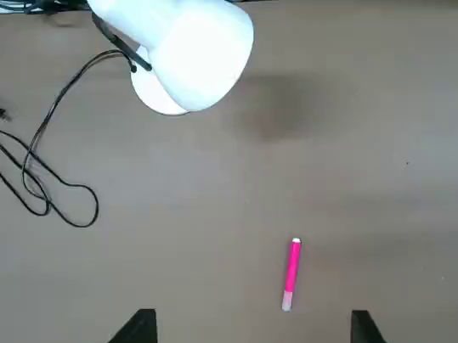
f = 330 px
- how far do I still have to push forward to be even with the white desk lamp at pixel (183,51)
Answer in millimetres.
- 155 millimetres
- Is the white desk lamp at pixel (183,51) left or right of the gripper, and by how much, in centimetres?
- Left by 7.4 centimetres
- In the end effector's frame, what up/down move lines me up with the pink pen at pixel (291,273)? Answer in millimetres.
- Down by 121 millimetres
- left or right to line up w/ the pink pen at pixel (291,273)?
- Right
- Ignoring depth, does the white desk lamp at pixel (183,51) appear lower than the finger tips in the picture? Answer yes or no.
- No
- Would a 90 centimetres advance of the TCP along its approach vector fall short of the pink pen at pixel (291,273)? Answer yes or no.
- No
